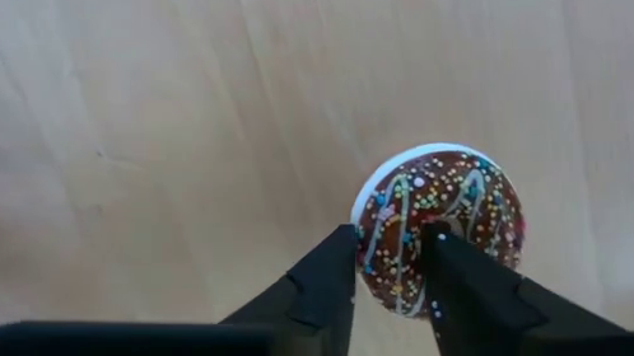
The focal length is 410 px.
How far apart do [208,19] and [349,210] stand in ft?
0.200

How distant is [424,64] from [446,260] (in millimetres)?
55

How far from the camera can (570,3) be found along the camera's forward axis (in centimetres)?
11.1

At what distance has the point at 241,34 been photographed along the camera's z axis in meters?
0.101

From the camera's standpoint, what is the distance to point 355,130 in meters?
0.110

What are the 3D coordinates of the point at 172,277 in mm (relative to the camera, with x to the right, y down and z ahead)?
(-38, 27, 112)

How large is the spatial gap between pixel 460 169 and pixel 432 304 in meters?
0.035

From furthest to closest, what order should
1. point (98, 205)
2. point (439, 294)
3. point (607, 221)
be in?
point (607, 221), point (98, 205), point (439, 294)

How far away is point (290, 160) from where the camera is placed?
0.358ft

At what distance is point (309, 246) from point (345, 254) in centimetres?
3.0

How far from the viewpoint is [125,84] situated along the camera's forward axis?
0.328ft

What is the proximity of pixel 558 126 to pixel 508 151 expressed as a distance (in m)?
0.017

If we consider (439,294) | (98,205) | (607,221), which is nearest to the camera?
(439,294)

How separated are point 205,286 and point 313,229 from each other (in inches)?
1.30

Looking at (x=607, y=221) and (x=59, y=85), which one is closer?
(x=59, y=85)

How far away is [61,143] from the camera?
101 mm

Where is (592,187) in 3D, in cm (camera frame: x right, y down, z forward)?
(8.7, 0.3, 12.4)

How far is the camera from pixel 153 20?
0.321 feet

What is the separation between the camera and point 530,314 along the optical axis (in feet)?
0.195

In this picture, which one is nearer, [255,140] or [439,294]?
[439,294]

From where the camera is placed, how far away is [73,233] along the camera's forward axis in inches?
4.16

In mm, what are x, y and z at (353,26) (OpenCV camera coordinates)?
(9, -39, 104)

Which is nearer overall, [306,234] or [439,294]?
[439,294]
